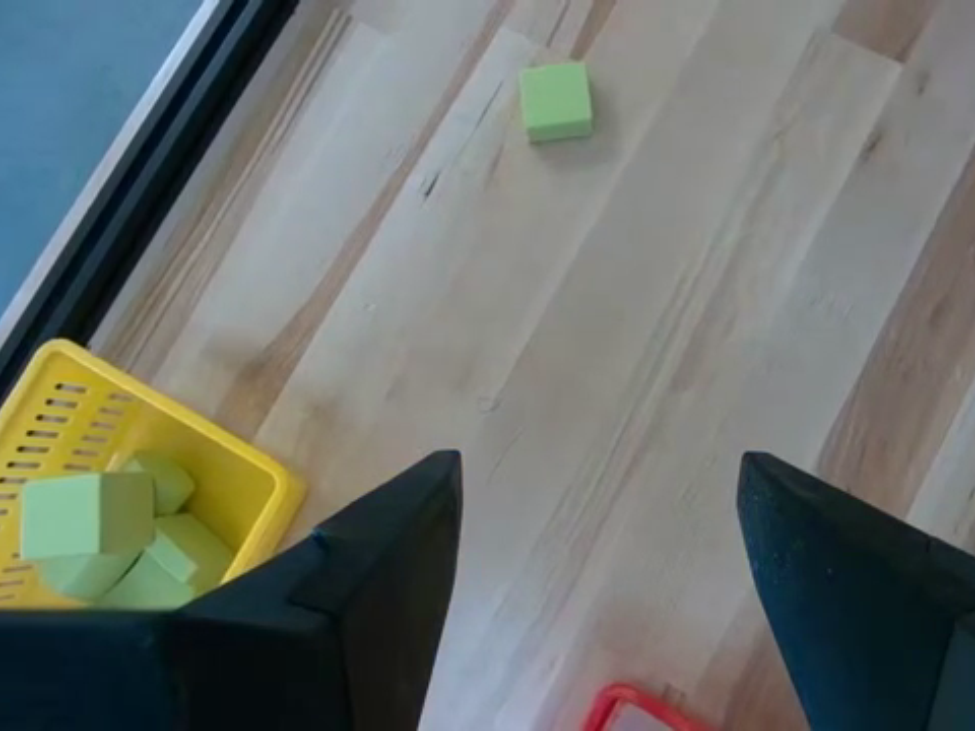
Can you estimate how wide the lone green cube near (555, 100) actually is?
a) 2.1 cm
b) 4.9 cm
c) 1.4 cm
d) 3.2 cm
d
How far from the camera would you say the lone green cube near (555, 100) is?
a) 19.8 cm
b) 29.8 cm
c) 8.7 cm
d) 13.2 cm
b
